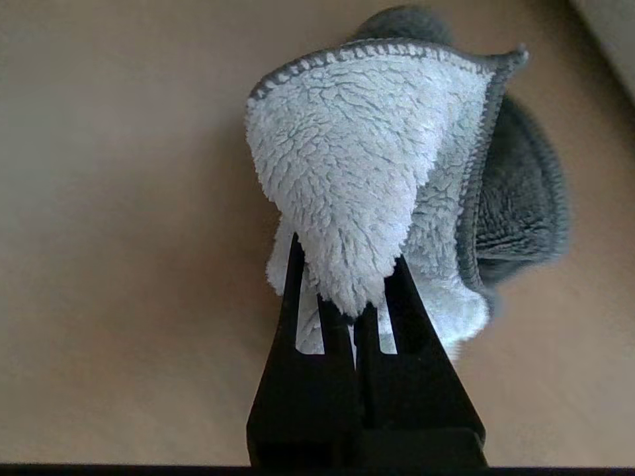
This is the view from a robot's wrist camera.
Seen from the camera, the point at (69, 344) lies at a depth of 15.2 centimetres.
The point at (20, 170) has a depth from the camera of 14.9 centimetres.
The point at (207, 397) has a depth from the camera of 16.5 centimetres.
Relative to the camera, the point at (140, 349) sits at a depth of 16.0 centimetres.
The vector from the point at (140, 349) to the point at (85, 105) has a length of 9.4 centimetres.
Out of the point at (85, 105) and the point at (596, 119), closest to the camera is the point at (85, 105).
